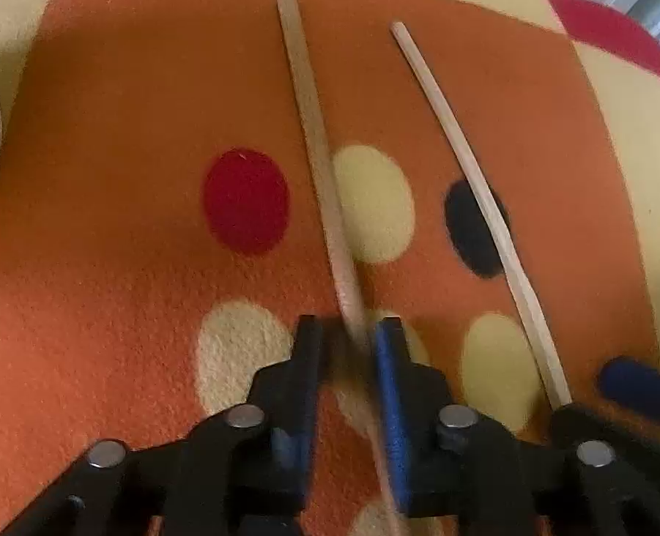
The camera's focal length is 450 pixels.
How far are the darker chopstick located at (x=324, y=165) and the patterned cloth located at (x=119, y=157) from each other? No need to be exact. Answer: ~7 cm
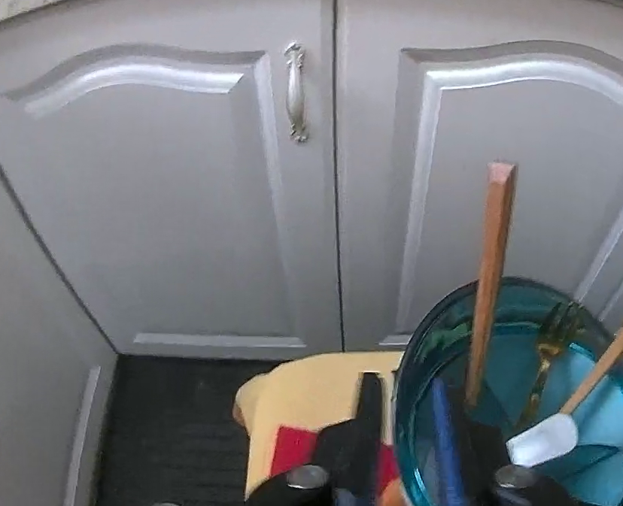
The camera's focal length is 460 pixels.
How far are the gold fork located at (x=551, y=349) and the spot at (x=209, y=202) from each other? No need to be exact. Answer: ~44 cm
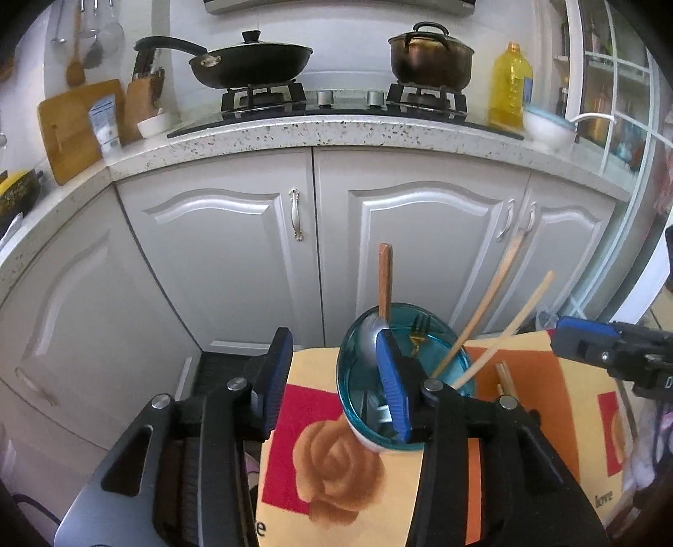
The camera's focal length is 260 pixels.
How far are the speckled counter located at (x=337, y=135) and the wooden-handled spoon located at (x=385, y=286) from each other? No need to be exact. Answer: ~27 cm
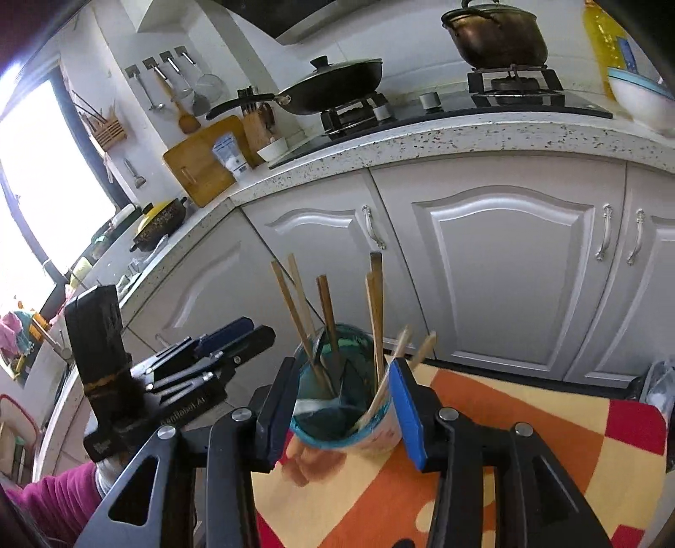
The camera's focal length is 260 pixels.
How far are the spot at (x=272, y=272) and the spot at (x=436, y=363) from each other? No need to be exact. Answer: ~63 cm
